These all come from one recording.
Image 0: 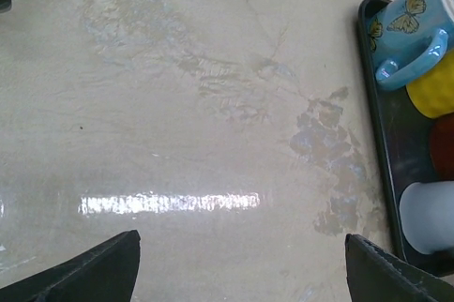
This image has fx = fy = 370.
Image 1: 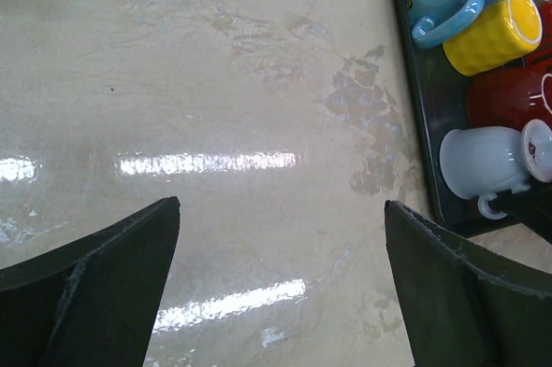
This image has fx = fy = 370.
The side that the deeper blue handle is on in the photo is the right.
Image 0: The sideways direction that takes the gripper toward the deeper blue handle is right.
